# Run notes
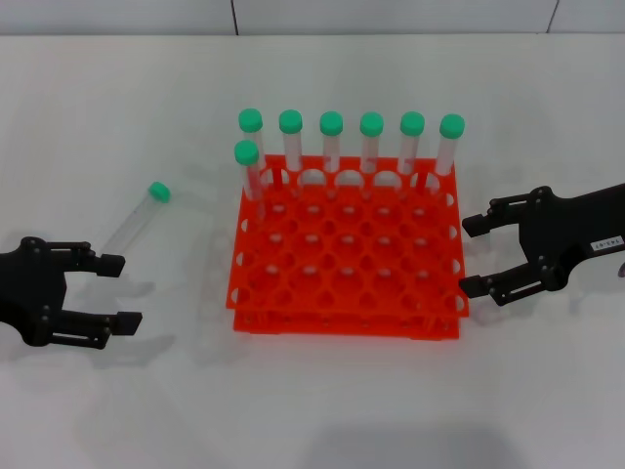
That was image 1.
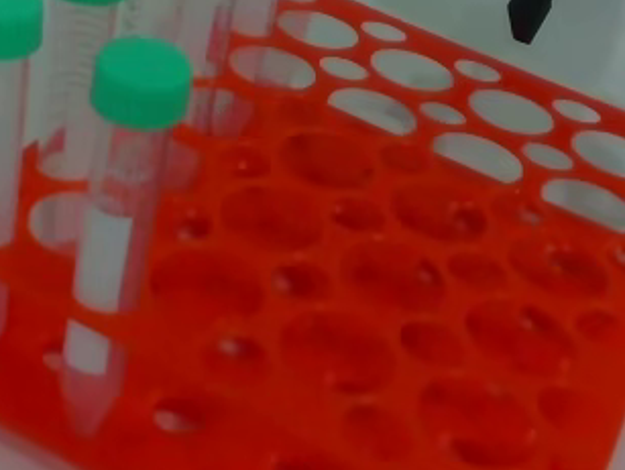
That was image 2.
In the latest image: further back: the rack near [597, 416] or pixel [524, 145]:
pixel [524, 145]
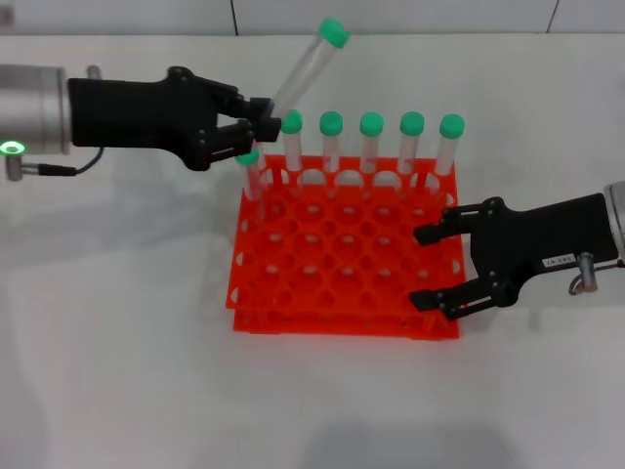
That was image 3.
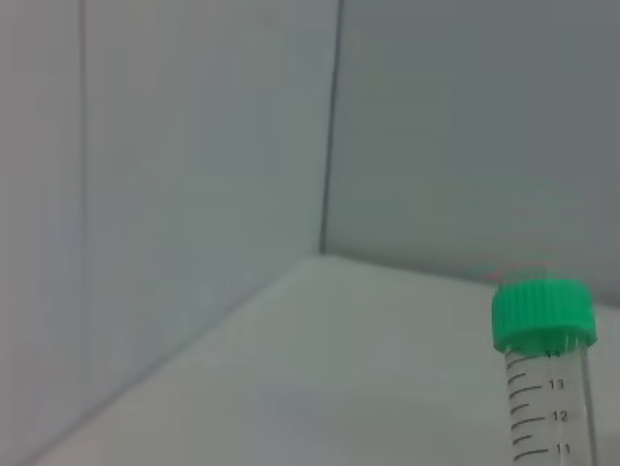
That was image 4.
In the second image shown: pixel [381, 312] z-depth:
0.316 m
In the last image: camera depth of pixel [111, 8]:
0.532 m
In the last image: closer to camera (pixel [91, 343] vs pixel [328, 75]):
pixel [91, 343]
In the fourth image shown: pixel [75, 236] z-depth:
0.540 m
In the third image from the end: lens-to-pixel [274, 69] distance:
0.414 m
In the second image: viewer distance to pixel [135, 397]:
0.321 m
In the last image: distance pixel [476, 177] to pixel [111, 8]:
0.405 m
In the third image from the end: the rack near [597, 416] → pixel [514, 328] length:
0.034 m
